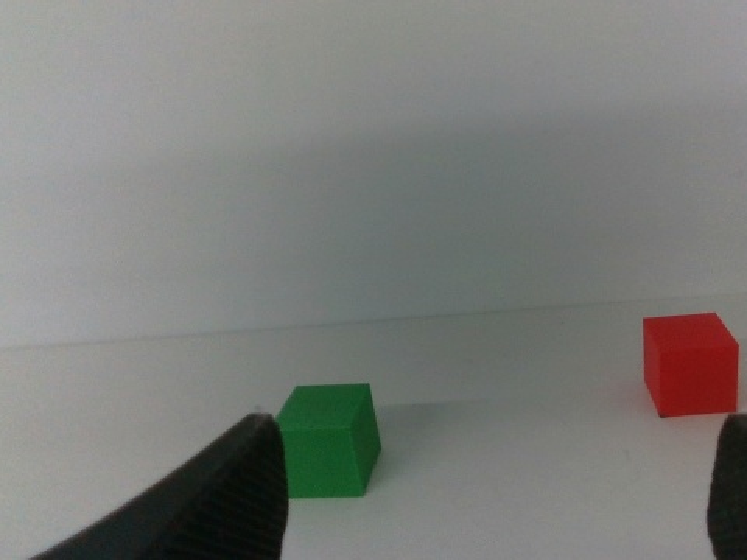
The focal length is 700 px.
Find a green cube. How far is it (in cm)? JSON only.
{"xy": [327, 420], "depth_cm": 41.4}
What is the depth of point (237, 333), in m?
0.669
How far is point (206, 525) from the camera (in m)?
0.086
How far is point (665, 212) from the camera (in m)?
0.606
